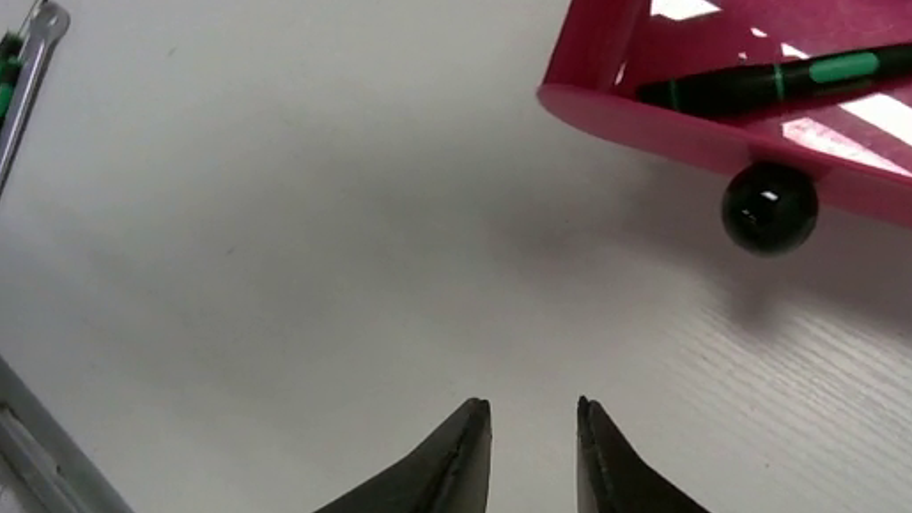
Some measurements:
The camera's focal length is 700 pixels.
1. The screwdriver @ column 728, row 91: left or right of the hand?
right
2. How far ahead of the fingertips, in the direction they point, is the screwdriver @ column 728, row 91?
134mm
